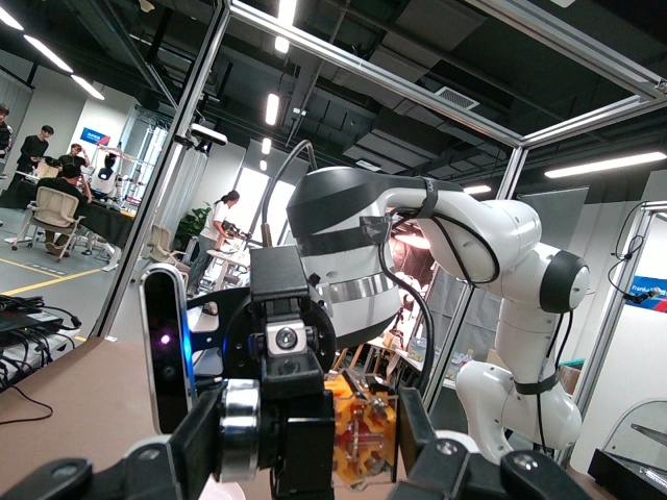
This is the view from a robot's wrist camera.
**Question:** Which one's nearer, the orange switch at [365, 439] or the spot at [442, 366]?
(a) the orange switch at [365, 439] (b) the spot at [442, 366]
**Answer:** a

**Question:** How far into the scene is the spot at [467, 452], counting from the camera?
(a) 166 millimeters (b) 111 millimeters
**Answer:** b

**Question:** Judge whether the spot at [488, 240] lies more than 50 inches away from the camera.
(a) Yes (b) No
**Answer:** b

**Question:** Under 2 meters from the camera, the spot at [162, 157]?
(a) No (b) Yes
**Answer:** b

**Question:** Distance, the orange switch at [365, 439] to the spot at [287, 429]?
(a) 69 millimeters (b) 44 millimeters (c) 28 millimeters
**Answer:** c

